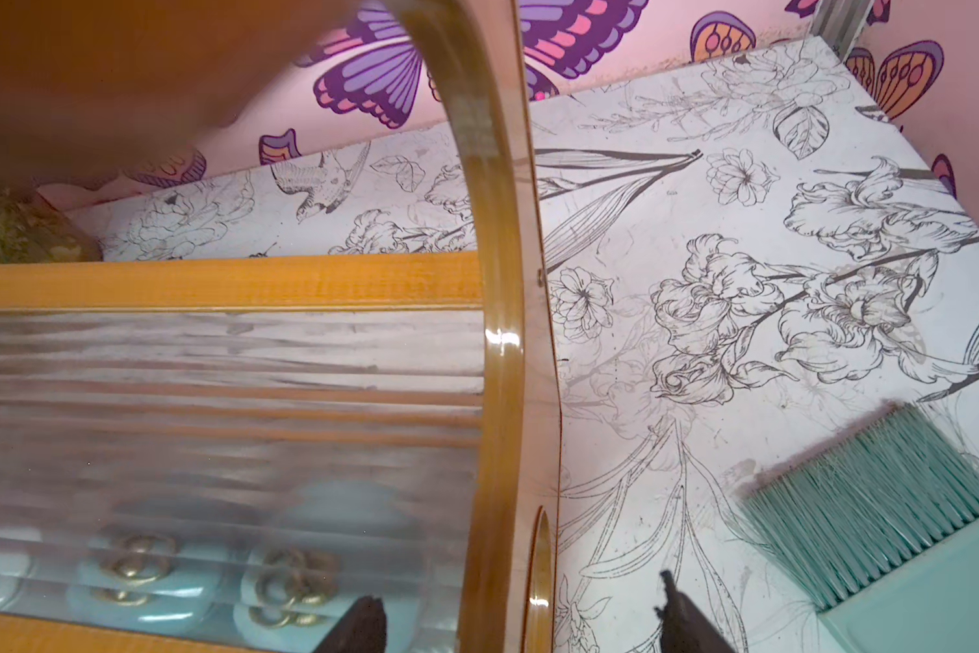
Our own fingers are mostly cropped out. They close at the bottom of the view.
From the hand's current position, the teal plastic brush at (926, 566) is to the right.
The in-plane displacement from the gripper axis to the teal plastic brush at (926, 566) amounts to 0.211 m right and 0.098 m down.
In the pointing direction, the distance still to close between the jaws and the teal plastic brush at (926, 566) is 0.100 m.
